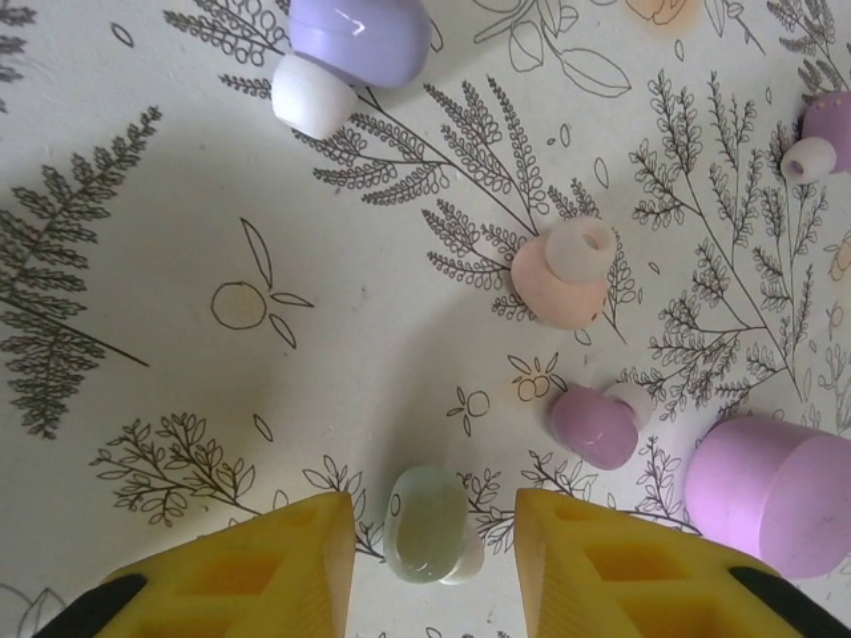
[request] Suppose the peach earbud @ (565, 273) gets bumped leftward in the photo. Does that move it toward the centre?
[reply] Yes.
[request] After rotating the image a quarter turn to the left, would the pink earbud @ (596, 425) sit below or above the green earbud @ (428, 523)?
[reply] Above.
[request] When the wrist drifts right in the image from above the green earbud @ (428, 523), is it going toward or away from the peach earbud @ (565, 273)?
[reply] Toward.
